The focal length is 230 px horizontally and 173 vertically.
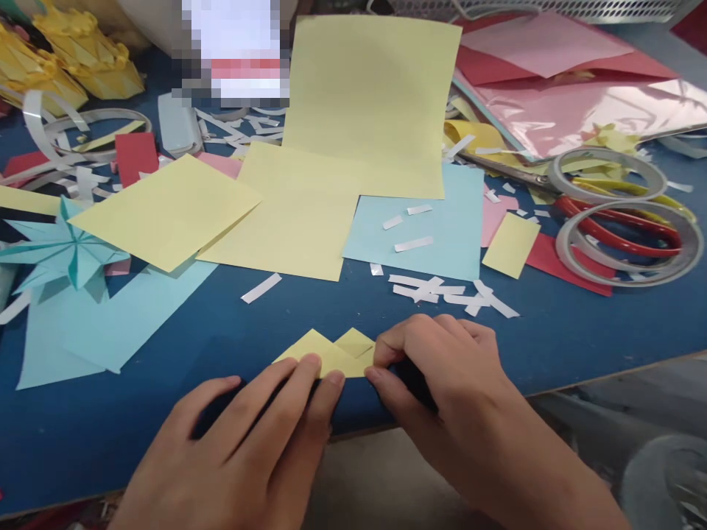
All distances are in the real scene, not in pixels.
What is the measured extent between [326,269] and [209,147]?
19.4 centimetres

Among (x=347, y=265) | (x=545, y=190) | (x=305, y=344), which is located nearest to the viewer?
(x=305, y=344)

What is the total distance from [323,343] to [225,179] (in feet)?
0.609

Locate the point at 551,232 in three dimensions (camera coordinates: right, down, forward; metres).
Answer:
(0.166, -0.037, 0.220)

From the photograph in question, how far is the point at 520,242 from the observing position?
20.9 centimetres

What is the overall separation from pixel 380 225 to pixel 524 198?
144mm

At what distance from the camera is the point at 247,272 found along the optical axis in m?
0.161

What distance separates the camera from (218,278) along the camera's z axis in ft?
0.507

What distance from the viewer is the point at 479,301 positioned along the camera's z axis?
0.181 metres

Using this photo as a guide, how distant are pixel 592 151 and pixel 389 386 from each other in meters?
0.328

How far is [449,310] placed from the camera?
176 mm

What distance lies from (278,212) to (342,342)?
0.140 meters

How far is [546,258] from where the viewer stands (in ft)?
0.679

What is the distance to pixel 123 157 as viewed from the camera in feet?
0.572

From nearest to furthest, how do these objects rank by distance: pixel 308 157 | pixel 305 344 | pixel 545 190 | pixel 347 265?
1. pixel 305 344
2. pixel 347 265
3. pixel 308 157
4. pixel 545 190

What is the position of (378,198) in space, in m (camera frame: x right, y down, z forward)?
(0.020, -0.076, 0.208)

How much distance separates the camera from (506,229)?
21.2cm

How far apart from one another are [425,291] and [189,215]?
19.1cm

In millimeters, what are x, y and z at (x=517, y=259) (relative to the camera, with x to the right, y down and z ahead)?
(128, -5, 201)

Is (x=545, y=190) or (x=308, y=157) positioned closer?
(x=308, y=157)

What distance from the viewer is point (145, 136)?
186 mm

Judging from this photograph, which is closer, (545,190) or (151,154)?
(151,154)
